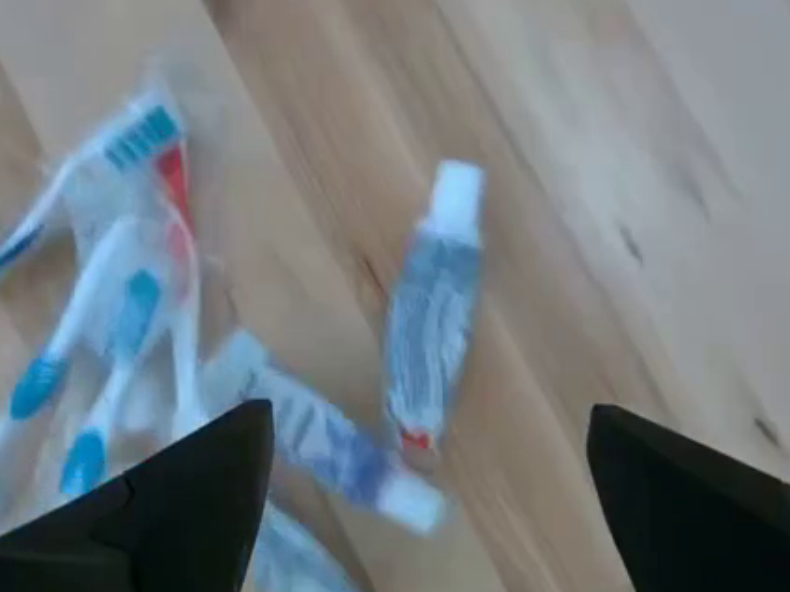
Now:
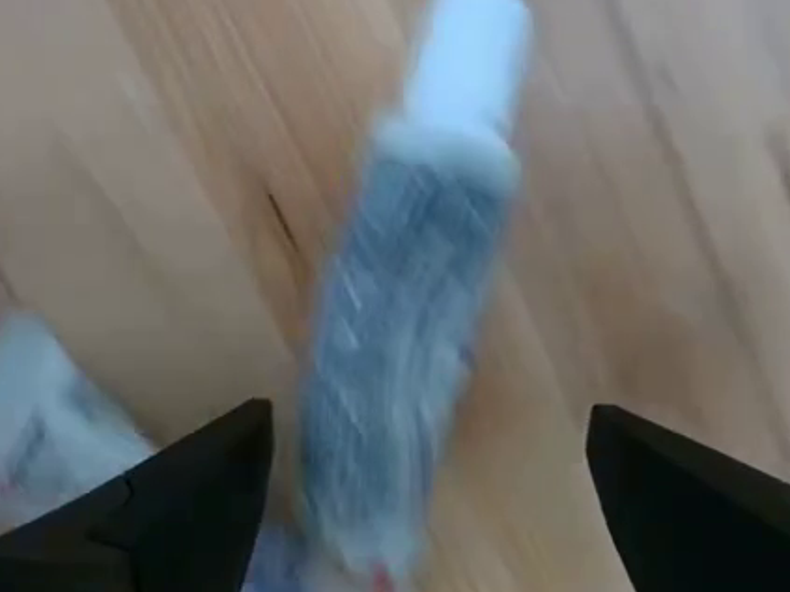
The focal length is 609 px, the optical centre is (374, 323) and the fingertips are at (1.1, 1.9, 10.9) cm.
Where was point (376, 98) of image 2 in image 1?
[416, 209]
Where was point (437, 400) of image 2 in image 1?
[451, 354]
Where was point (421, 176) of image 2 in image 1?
[438, 245]
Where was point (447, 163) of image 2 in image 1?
[450, 240]
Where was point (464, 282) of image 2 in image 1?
[462, 295]
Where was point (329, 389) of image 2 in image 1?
[396, 348]
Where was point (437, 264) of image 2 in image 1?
[448, 286]
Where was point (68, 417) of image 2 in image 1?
[266, 370]
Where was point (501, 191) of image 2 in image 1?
[477, 249]
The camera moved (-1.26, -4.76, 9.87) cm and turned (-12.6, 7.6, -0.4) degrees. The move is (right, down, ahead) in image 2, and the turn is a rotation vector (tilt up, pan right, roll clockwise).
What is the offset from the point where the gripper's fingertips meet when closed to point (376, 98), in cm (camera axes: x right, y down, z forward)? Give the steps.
Match in image 1: (416, 209)
Lens distortion: small
Corrected for the turn = (416, 209) rotated by (12.6, -7.6, 0.4) degrees = (336, 62)
Parallax in x = 336 - 376 = -40 px
Pixels from centre = 336 - 374 = -38 px
Depth = (focal length · move right - pixels from centre · move ahead) / parallax = (609 · (-1.26) - (-38) · 9.87) / (-40) = (-767.34 - (-375.06)) / (-40) = -392.28 / (-40) = 9.8 cm
Right of the camera = (x - centre x) · depth / focal length = (376 - 374) · 9.8 / 609 = 0.0 cm
Down from the camera = (y - centre y) · depth / focal length = (98 - 323) · 9.8 / 609 = -3.6 cm
From the fingertips = (right, down, depth) - fingertips = (0.0, -3.6, 9.8) - (1.1, 1.9, 10.9) = (-1.1, -5.5, -1.1) cm
Between the fingers? no
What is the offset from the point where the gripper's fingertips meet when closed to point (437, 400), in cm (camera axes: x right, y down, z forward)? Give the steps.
Match in image 1: (451, 354)
Lens distortion: small
Corrected for the turn = (451, 354) rotated by (12.6, -7.6, 0.4) degrees = (370, 219)
Parallax in y = 219 - 400 = -181 px
Pixels from centre = 219 - 323 = -104 px
Depth = (focal length · move down - pixels from centre · move ahead) / parallax = (609 · (-4.76) - (-104) · 9.87) / (-181) = (-2898.84 - (-1026.48)) / (-181) = -1872.36 / (-181) = 10.3 cm
Right of the camera = (x - centre x) · depth / focal length = (437 - 374) · 10.3 / 609 = 1.1 cm
Down from the camera = (y - centre y) · depth / focal length = (400 - 323) · 10.3 / 609 = 1.3 cm
From the fingertips = (right, down, depth) - fingertips = (1.1, 1.3, 10.3) - (1.1, 1.9, 10.9) = (0.0, -0.6, -0.6) cm
Between the fingers? yes
